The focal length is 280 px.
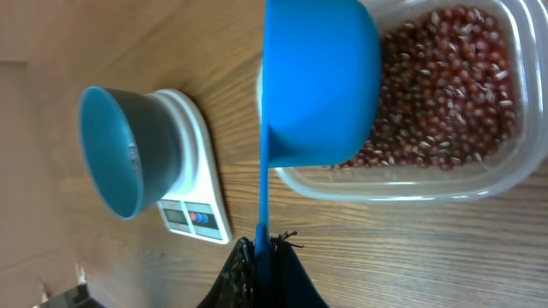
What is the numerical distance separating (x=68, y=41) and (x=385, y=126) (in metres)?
0.73

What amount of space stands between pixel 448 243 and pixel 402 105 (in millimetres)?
117

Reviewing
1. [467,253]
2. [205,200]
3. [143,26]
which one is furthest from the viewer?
[143,26]

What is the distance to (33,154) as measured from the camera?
36.36 inches

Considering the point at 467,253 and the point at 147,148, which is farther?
the point at 147,148

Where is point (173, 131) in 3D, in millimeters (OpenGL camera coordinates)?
(-121, 26, -340)

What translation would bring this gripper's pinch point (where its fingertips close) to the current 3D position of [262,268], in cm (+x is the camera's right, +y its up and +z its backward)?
(-0.2, 0.3, 1.9)

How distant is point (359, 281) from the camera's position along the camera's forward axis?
0.889ft

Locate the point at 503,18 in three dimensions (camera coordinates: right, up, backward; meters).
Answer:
(0.116, 0.067, -0.137)

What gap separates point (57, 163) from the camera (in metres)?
0.89

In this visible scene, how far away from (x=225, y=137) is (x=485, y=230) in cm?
27.2

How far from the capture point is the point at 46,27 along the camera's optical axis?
695mm

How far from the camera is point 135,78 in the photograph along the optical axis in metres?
0.46

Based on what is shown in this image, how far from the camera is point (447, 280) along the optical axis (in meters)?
0.22

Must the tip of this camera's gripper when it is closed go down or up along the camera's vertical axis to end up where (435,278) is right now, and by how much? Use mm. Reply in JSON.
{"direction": "down", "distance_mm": 68}

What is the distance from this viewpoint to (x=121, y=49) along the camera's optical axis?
1.559ft

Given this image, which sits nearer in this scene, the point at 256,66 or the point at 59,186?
the point at 256,66

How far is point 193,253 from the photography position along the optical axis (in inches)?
18.10

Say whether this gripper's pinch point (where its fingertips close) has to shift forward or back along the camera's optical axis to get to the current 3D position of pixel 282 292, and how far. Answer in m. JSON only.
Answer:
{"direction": "back", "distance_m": 0.027}

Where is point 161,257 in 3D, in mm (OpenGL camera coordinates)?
(-216, -204, -541)

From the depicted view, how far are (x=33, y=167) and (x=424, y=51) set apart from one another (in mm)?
1172

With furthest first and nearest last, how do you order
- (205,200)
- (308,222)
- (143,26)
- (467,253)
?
(143,26) → (205,200) → (308,222) → (467,253)

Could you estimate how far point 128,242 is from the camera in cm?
63.5

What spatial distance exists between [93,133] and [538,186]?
0.47 m

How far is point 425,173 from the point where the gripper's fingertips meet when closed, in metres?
0.12

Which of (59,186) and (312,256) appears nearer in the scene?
(312,256)

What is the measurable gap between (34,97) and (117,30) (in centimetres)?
68.5
